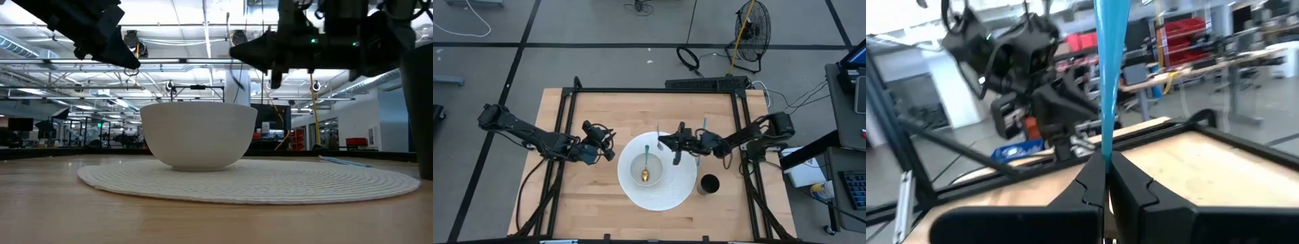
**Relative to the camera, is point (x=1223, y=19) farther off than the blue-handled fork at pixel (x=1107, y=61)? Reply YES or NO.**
YES

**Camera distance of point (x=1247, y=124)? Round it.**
About 8 feet.

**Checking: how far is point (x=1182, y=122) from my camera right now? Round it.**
Estimated at 2 feet.

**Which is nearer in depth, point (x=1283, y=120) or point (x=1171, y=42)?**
Point (x=1283, y=120) is in front.

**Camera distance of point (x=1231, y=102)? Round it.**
Roughly 8 feet.

